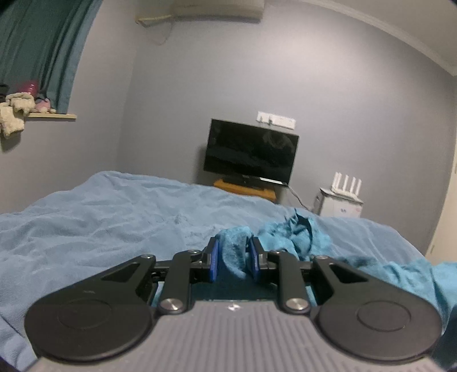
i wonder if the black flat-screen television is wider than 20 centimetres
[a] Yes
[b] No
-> a
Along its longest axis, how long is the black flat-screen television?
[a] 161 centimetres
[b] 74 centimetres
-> b
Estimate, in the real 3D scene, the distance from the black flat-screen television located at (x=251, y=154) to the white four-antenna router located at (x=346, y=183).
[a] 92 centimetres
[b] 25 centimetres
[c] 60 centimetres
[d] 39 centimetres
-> a
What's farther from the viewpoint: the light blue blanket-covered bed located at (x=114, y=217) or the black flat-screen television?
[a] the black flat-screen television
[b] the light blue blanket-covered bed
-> a
